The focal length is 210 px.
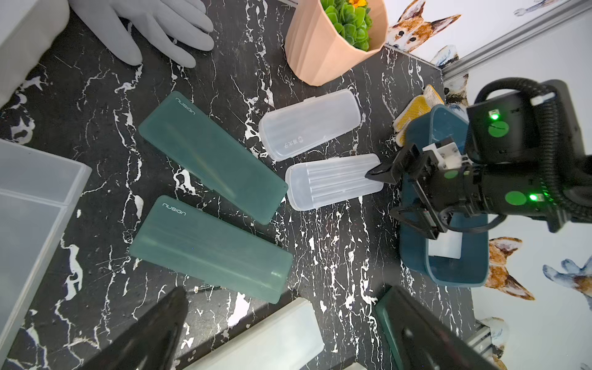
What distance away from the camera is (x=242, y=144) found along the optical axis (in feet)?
1.043

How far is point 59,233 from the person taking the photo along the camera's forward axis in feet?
0.684

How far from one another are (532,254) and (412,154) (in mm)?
527

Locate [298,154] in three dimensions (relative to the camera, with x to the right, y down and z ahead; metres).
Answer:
(0.016, -0.041, 0.341)

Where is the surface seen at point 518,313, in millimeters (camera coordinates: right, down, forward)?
(598, 324, 539)

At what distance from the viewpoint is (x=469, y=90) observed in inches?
24.97

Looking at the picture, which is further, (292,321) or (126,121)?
(292,321)

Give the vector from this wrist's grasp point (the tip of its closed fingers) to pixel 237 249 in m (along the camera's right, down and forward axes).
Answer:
(-0.068, 0.035, 0.176)

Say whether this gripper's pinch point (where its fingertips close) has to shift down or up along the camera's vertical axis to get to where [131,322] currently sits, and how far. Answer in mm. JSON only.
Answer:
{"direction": "down", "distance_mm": 100}

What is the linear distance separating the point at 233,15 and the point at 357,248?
1.440 feet

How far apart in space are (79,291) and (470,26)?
875 millimetres

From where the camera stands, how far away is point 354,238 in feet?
1.304

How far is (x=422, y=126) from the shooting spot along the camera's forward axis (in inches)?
17.35

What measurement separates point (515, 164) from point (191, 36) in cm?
40.9

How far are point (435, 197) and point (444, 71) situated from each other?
2.009ft

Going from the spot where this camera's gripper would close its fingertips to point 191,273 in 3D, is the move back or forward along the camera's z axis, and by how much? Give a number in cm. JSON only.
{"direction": "forward", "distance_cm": 15.0}

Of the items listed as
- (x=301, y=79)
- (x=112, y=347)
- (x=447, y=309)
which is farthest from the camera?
(x=447, y=309)

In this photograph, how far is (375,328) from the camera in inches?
15.62

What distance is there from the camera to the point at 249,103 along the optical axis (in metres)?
0.332

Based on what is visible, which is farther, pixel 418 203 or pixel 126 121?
pixel 418 203

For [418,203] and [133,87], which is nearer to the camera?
[133,87]

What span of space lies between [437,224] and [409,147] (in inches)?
4.26

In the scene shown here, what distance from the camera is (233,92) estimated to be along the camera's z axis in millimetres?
321

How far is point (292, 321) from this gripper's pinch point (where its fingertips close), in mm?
245

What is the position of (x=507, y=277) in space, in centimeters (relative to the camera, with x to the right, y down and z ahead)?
(58.9, 24.5, 55.8)

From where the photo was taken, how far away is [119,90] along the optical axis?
0.832 feet

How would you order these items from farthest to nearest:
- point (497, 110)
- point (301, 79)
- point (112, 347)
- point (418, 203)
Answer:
1. point (301, 79)
2. point (418, 203)
3. point (497, 110)
4. point (112, 347)
